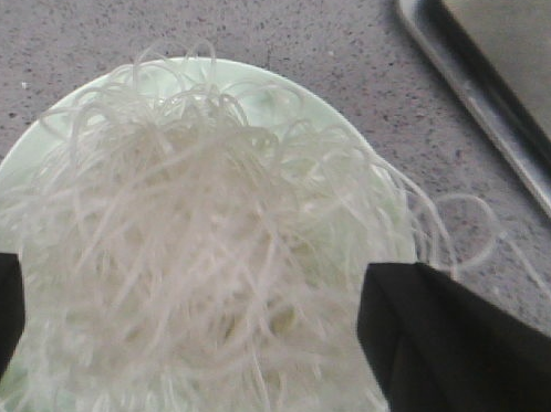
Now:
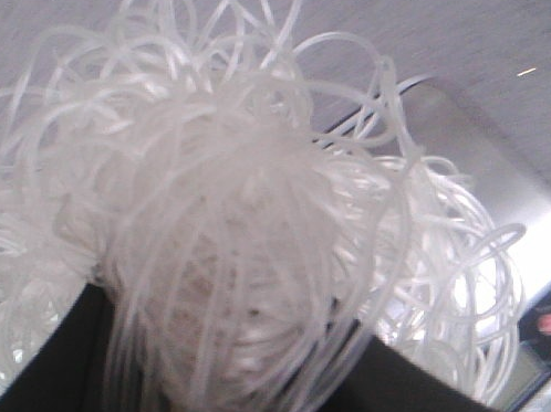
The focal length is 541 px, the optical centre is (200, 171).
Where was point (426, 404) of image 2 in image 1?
on the gripper
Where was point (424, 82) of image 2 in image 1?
out of view
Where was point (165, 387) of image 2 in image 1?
moved
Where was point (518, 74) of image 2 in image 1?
out of view
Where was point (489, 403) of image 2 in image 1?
out of view
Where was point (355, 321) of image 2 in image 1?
on the gripper
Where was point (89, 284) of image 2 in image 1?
on the gripper
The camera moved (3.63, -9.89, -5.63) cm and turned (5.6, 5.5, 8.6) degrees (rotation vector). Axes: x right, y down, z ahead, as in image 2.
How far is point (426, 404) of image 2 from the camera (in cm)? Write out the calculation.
Match in image 1: it moves with the camera, so can't triangulate
Depth by eye ≈ 6.9 cm
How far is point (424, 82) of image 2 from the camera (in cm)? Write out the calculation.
Match in image 1: out of view, so can't triangulate
Depth by eye ≈ 40.2 cm
